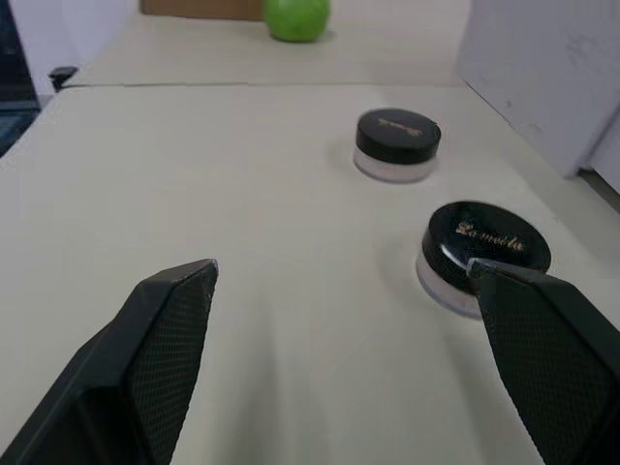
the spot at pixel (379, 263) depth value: 7.3 in
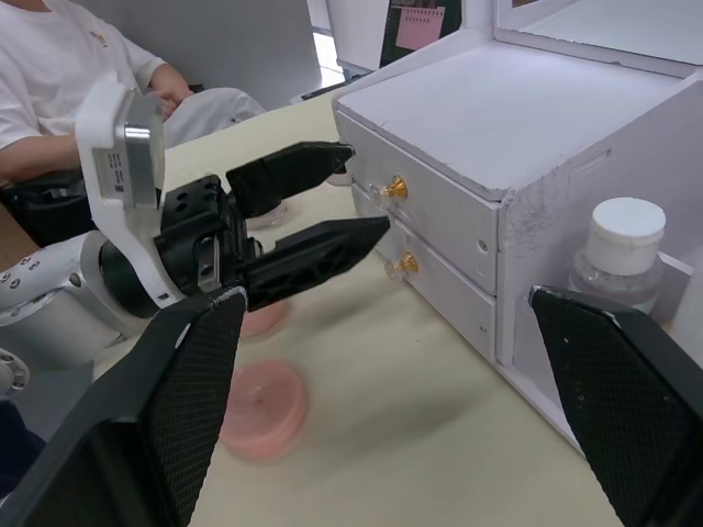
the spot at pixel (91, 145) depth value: 5.9 in
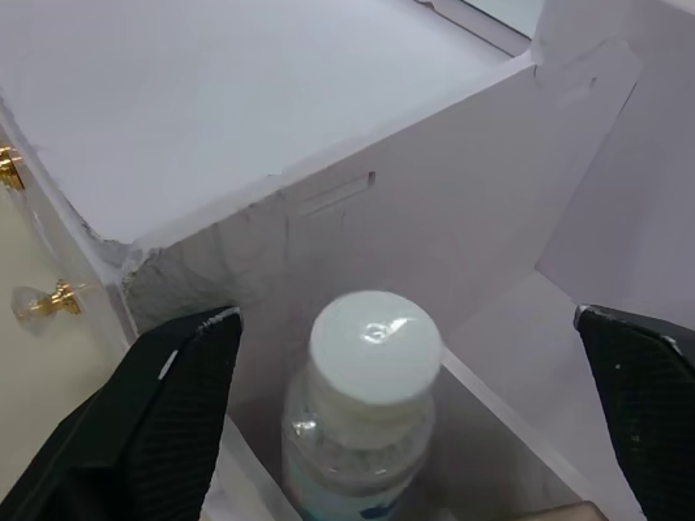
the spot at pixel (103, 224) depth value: 3.7 in
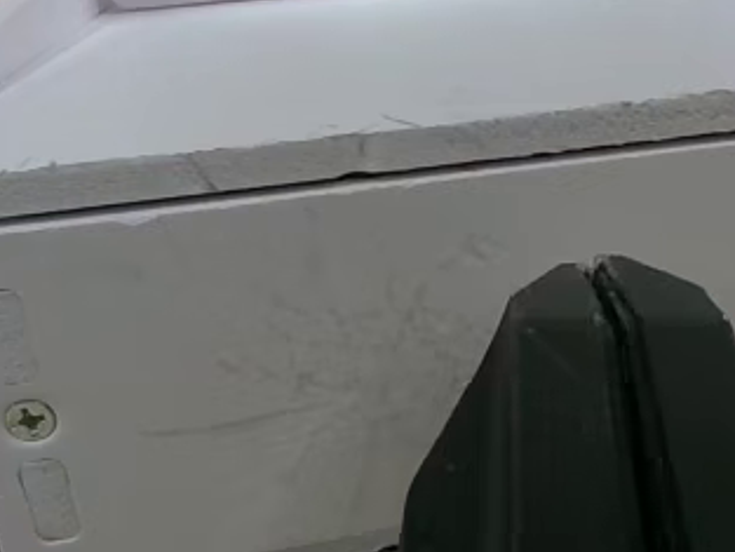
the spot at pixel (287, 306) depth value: 4.4 in
